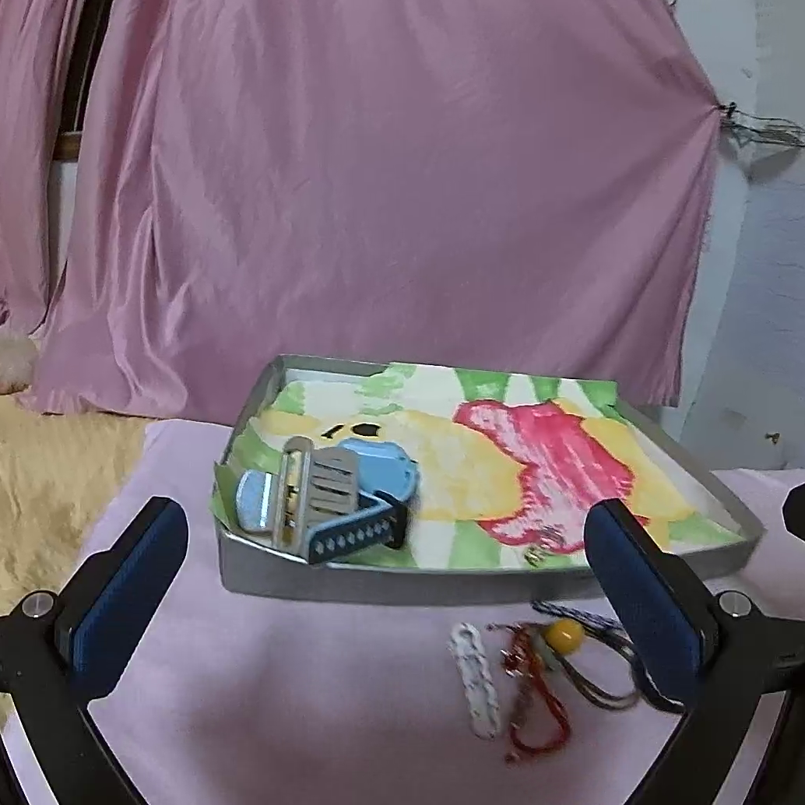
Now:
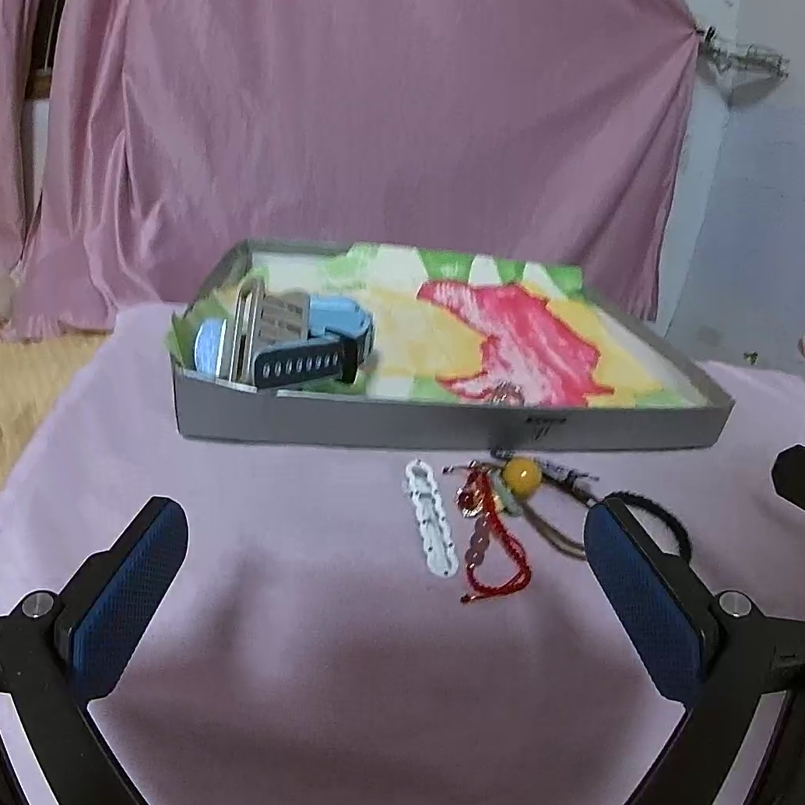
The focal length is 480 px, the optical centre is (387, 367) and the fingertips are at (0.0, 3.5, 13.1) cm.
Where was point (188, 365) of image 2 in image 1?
[233, 525]
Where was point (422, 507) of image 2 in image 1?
[469, 670]
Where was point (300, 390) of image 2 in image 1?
[352, 563]
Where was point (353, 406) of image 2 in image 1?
[403, 576]
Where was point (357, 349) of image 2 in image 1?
[407, 512]
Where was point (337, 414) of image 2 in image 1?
[387, 581]
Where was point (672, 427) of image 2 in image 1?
[705, 560]
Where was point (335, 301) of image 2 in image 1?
[380, 448]
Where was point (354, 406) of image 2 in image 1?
[404, 576]
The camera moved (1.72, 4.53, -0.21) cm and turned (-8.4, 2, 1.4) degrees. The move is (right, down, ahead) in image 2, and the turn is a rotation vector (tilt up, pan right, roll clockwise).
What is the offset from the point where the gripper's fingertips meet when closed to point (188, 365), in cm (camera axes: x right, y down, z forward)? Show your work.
Match in image 1: (233, 525)
Lens distortion: too large to triangulate
Estimated depth ≈ 21.2 cm
Right of the camera ≈ -9.4 cm
Down from the camera ≈ -0.1 cm
Offset = (right, down, depth) − fingertips = (-9.4, -0.1, 21.2) − (0.0, 3.5, 13.1) = (-9.4, -3.6, 8.1) cm
Is that point where the fingertips would close? no
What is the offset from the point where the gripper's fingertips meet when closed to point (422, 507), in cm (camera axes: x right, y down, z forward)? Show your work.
Match in image 1: (469, 670)
Lens distortion: too large to triangulate
Estimated depth ≈ 20.1 cm
Right of the camera ≈ 1.5 cm
Down from the camera ≈ 6.1 cm
Offset = (right, down, depth) − fingertips = (1.5, 6.1, 20.1) − (0.0, 3.5, 13.1) = (1.5, 2.6, 7.0) cm
Is that point where the fingertips would close? no
